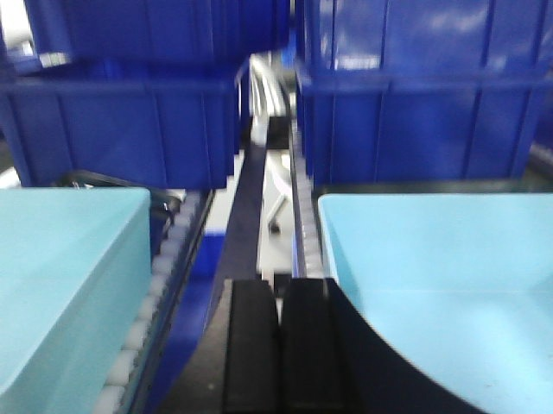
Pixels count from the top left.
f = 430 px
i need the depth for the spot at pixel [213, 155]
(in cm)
63.4 cm
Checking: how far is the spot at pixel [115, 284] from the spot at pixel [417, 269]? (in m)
0.281 m
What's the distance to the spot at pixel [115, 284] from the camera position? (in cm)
34.8 cm
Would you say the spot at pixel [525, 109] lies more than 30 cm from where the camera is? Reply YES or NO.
YES
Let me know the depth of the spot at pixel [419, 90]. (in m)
0.598 m
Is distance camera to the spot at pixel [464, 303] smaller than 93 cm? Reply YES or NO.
YES
